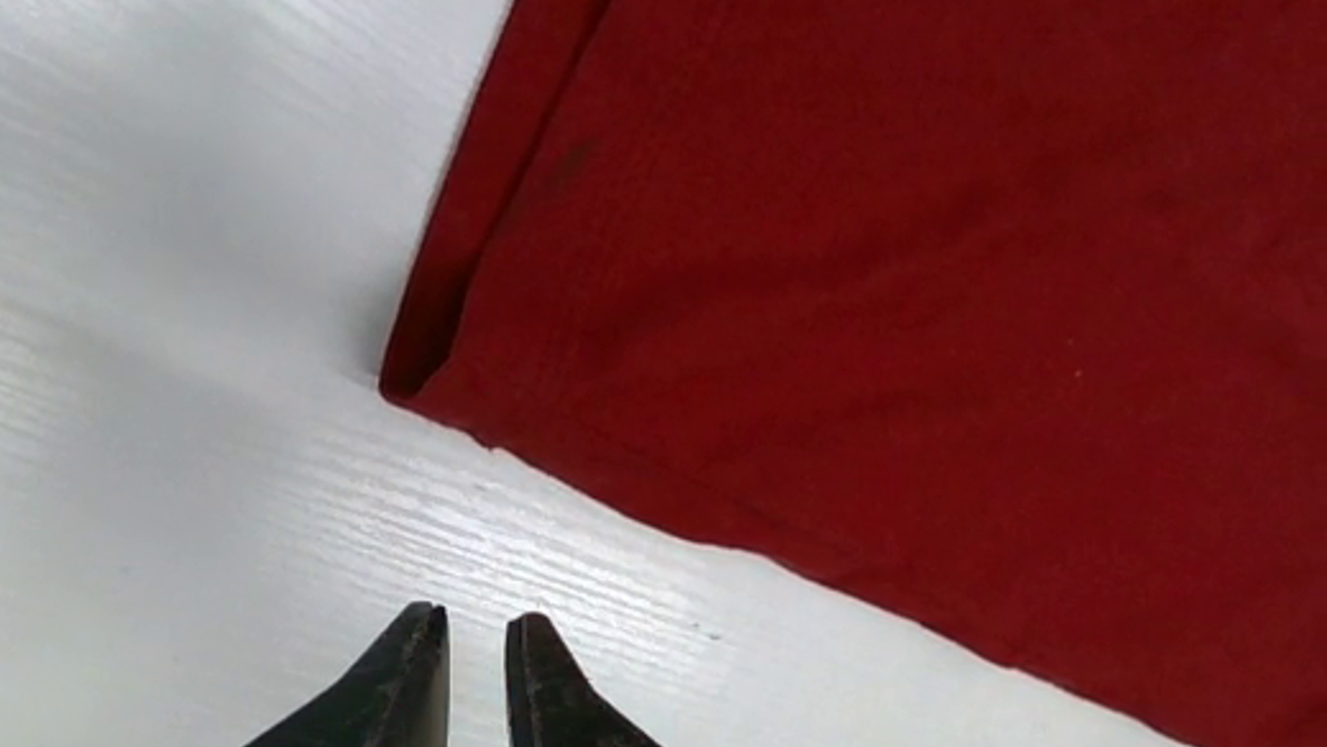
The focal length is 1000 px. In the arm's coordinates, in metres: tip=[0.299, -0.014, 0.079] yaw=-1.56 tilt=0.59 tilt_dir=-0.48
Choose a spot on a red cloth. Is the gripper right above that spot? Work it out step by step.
Red cloth: pixel (878, 236)
Going straight down, the gripper lands at: (391, 473)
Error right in the picture ≈ 0.110 m
Error up in the picture ≈ 0.045 m
Picture right, in the arm's axes = (cos(yaw), sin(yaw)) = (cos(-1.56), sin(-1.56)) = (0.011, -1.000)
Picture up, in the arm's axes = (-sin(yaw), cos(yaw)) = (1.000, 0.011)
Move = error right · picture right + error up · picture up = 0.110 · (0.011, -1.000) + 0.045 · (1.000, 0.011) = (0.046, -0.110) m
New position = tip + move = (0.299, -0.014) + (0.046, -0.110) = (0.345, -0.124) m
Distance to move = √(0.046² + (-0.110)²) = 0.119 m
Lined up (within 0.02 m)? 0.119 ≥ 0.02, so no
